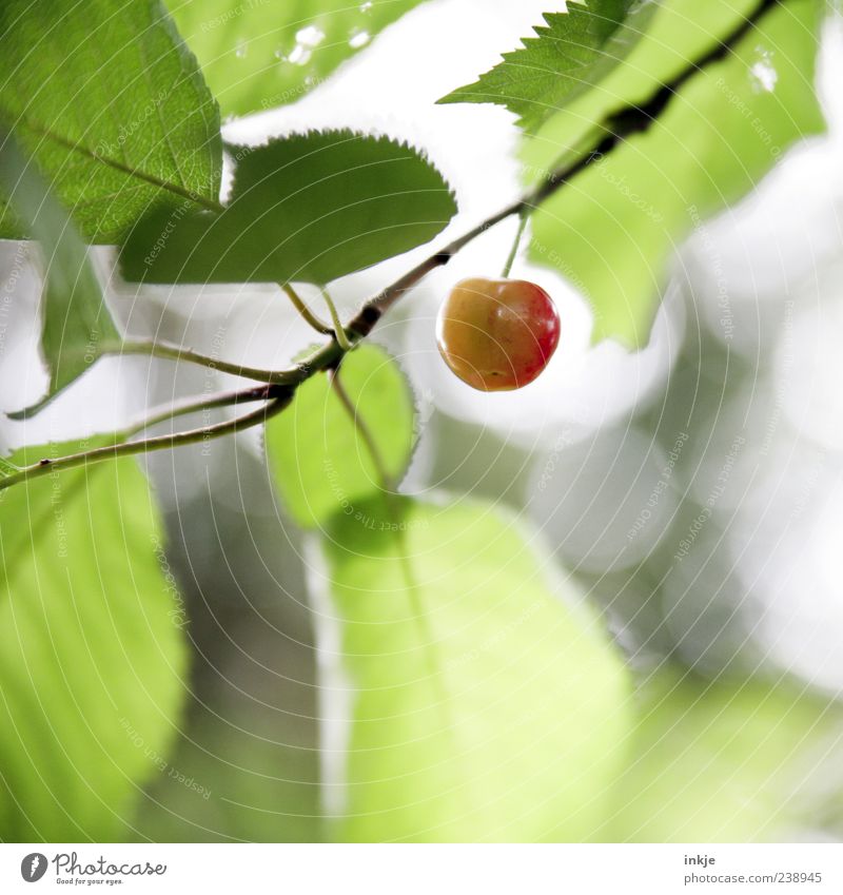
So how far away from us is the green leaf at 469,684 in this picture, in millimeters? It's about 135 mm away.
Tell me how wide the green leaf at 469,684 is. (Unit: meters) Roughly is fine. 0.04 m, roughly.
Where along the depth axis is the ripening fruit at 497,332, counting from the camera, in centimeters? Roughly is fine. Somewhere near 12 cm.
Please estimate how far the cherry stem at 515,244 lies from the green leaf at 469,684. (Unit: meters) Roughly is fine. ~0.06 m
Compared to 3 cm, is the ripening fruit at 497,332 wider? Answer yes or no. No
